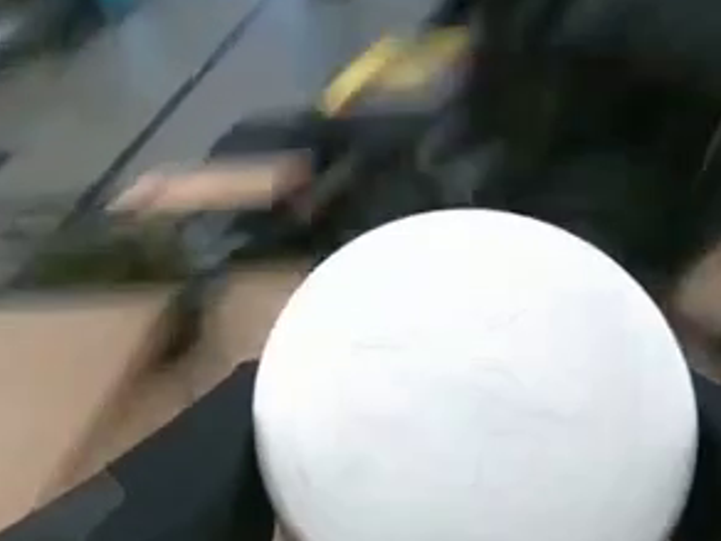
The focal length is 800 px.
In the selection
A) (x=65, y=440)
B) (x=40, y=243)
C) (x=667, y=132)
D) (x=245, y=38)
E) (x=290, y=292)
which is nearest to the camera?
(x=667, y=132)

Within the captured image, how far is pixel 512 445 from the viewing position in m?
0.081

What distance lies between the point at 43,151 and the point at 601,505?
3.289m

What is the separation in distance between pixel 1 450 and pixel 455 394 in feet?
0.780

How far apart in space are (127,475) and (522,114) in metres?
0.169

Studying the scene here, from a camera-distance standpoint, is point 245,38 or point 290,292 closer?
point 290,292

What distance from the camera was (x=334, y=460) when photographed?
82 mm

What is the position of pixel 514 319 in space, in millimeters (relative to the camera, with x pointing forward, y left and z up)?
(87, -17, -5)

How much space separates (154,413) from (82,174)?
2.536 meters

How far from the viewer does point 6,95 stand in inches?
146.58

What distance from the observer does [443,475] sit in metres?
0.080

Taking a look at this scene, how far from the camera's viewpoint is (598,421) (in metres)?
0.081

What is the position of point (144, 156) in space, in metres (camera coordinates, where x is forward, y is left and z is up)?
(2.868, 0.763, 0.403)

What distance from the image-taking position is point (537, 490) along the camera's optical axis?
79 millimetres

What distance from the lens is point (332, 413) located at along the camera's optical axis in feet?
0.275

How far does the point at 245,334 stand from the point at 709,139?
1.331 ft

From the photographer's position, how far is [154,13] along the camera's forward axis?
175.28 inches

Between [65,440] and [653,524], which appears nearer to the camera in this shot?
[653,524]

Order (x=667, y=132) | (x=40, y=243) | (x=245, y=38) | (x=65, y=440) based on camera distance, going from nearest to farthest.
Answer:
(x=667, y=132), (x=65, y=440), (x=40, y=243), (x=245, y=38)

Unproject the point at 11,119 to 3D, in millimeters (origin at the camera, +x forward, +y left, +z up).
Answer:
(3432, 1473, 637)

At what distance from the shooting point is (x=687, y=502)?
8.8cm

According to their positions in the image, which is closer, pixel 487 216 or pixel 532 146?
pixel 487 216
